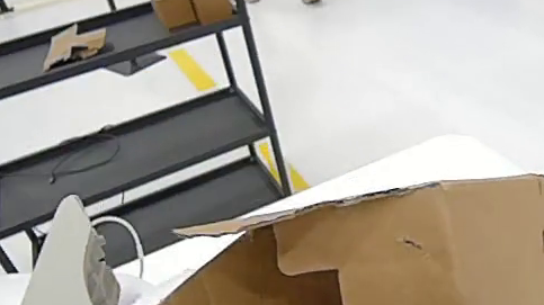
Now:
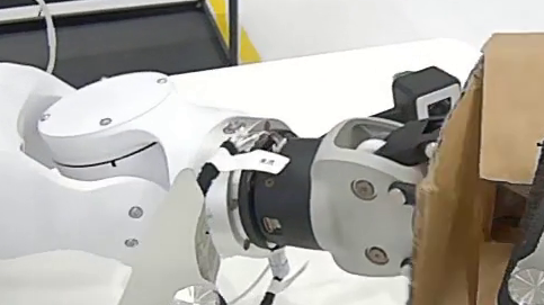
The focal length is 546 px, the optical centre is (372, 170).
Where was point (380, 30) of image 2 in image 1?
[416, 140]
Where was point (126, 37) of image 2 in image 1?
[196, 205]
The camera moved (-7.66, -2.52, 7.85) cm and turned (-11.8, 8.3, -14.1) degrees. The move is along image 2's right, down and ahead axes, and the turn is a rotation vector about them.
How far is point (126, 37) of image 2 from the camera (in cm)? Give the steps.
In image 1: (196, 205)
Lens distortion: small
Without the rotation = (196, 205) rotated by (11.8, -8.3, 14.1) degrees = (111, 34)
Parallax in x = 111 - 126 = -15 px
Pixels from centre = 111 - 372 = -261 px
Depth = (focal length × move right - pixels from centre × move ahead) / parallax = (546 × (-7.66) - (-261) × 7.85) / (-15) = (-4182.36 - (-2048.85)) / (-15) = -2133.51 / (-15) = 142.2 cm
